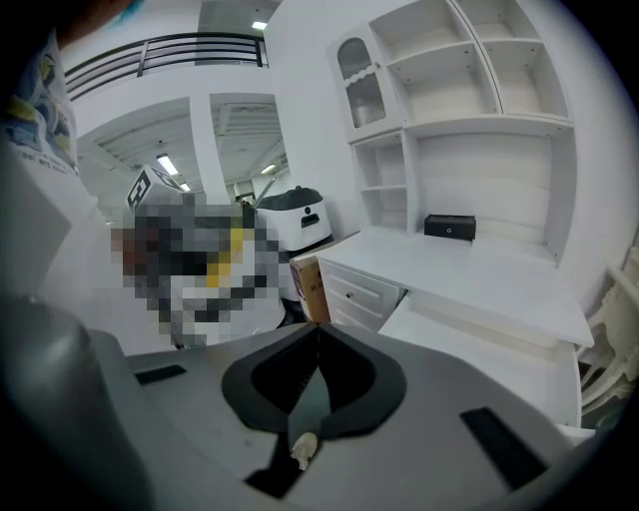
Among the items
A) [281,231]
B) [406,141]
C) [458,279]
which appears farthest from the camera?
[281,231]

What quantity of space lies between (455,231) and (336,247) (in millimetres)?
549

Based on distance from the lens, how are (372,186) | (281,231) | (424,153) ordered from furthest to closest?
1. (281,231)
2. (372,186)
3. (424,153)

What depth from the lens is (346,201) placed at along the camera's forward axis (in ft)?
3.75

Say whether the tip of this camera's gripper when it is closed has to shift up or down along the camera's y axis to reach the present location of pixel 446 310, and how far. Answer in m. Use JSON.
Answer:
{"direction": "down", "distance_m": 0.111}

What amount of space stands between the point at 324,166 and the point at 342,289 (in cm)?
103.5

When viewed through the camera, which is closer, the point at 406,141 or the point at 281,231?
the point at 406,141

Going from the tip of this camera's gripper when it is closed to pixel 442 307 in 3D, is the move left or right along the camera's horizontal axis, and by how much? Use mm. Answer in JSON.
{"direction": "right", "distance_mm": 344}

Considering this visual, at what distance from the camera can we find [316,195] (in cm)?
106.0

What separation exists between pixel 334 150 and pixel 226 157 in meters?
3.30

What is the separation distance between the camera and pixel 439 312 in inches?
14.69

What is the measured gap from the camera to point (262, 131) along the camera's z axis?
7.193 ft

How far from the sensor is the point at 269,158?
11.296 ft

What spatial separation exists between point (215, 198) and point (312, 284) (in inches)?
47.76

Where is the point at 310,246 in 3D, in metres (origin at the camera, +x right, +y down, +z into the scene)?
(-0.080, -0.048, 1.059)

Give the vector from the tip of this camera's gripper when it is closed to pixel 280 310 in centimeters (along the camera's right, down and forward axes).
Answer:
(-27.8, 34.8, 87.9)

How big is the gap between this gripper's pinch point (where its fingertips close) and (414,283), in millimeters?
365

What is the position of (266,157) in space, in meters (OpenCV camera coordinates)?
(-1.458, -2.529, 3.472)

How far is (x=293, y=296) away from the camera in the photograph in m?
1.13

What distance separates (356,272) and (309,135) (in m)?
1.29

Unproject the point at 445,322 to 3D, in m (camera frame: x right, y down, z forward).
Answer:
(0.361, 0.203, 0.341)

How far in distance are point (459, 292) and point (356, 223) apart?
36.75 inches

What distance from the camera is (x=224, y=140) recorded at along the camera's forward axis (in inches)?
79.62

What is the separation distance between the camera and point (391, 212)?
0.89 metres

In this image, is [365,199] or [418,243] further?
[365,199]

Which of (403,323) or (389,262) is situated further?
(389,262)

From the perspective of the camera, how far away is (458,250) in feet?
1.51
